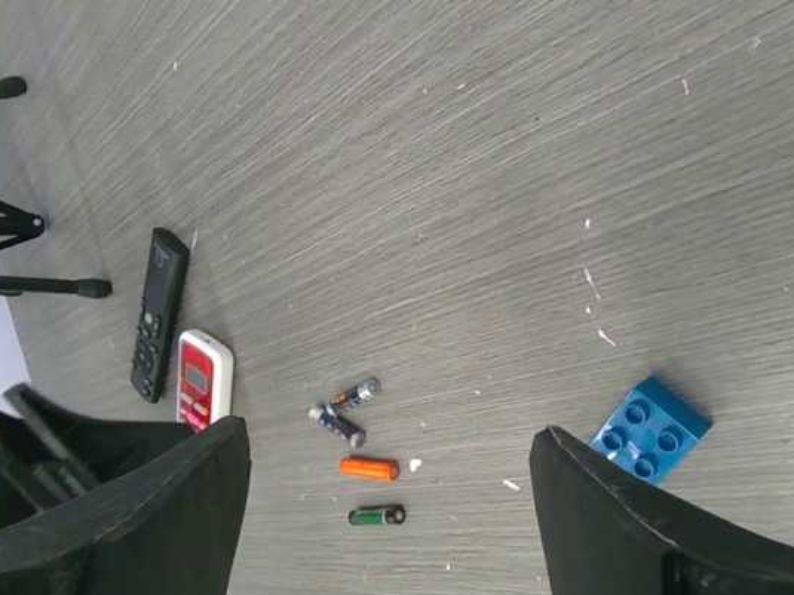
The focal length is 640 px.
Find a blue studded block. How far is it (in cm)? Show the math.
Pixel: (650, 434)
Edge pixels: (618, 407), (680, 457)
Span in the image = sqrt((680 - 618)^2 + (457 - 407)^2) = 80 px
Physical span ≈ 3.0 cm
Depth = focal length * physical span / span in the image = 640 * 3.0 / 80 = 24.0 cm
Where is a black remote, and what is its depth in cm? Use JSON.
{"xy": [169, 252], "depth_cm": 47.7}
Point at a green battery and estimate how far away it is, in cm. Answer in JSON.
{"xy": [374, 515], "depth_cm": 39.7}
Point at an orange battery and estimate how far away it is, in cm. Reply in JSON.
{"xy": [365, 468], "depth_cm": 39.2}
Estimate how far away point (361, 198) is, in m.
0.36
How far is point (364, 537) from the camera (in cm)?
42.1
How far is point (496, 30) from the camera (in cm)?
28.5
